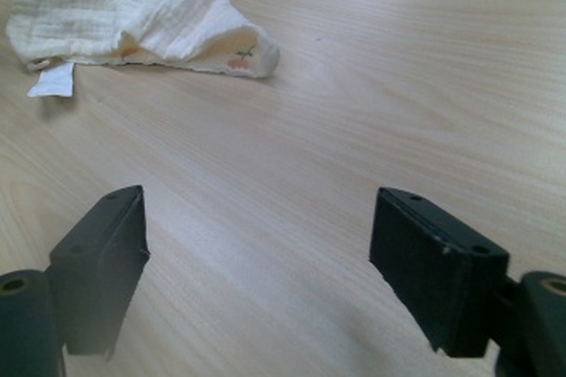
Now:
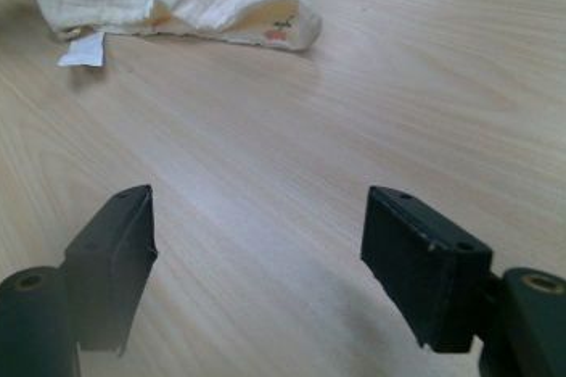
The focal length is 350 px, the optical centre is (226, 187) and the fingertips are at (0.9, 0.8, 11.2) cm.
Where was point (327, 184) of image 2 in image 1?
[289, 203]
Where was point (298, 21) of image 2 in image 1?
[258, 51]
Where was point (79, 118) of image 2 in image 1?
[50, 147]
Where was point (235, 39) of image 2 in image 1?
[201, 68]
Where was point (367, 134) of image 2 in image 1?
[325, 154]
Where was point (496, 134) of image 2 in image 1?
[437, 151]
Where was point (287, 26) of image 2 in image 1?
[248, 55]
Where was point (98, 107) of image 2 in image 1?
[69, 136]
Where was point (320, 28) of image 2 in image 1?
[279, 57]
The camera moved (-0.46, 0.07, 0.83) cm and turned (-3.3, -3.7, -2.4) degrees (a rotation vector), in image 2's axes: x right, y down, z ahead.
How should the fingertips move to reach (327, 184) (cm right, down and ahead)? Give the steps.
Same point in image 1: (289, 203)
Lens distortion: small
Without the rotation = (289, 203) rotated by (3.3, 3.7, 2.4) degrees = (312, 186)
Disparity in x = 312 − 327 = -15 px
Pixels from centre = 312 − 226 = 86 px
Depth = (focal length × move right − pixels from centre × move ahead) / disparity = (350 × (-0.46) − 86 × 0.83) / (-15) = (-161 − 71.38) / (-15) = -232.38 / (-15) = 15.5 cm
Right of the camera = (x − centre x) × depth / focal length = (327 − 226) × 15.5 / 350 = 4.5 cm
Down from the camera = (y − centre y) × depth / focal length = (184 − 187) × 15.5 / 350 = -0.1 cm
Offset = (right, down, depth) − fingertips = (4.5, -0.1, 15.5) − (0.9, 0.8, 11.2) = (3.6, -0.9, 4.3) cm
Between the fingers? no
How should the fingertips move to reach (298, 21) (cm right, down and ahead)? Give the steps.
Same point in image 1: (258, 51)
Lens distortion: small
Without the rotation = (258, 51) rotated by (3.3, 3.7, 2.4) degrees = (288, 28)
Disparity in x = 288 − 298 = -10 px
Pixels from centre = 288 − 226 = 62 px
Depth = (focal length × move right − pixels from centre × move ahead) / disparity = (350 × (-0.46) − 62 × 0.83) / (-10) = (-161 − 51.46) / (-10) = -212.46 / (-10) = 21.2 cm
Right of the camera = (x − centre x) × depth / focal length = (298 − 226) × 21.2 / 350 = 4.4 cm
Down from the camera = (y − centre y) × depth / focal length = (21 − 187) × 21.2 / 350 = -10.1 cm
Offset = (right, down, depth) − fingertips = (4.4, -10.1, 21.2) − (0.9, 0.8, 11.2) = (3.5, -10.9, 10.0) cm
Between the fingers? no
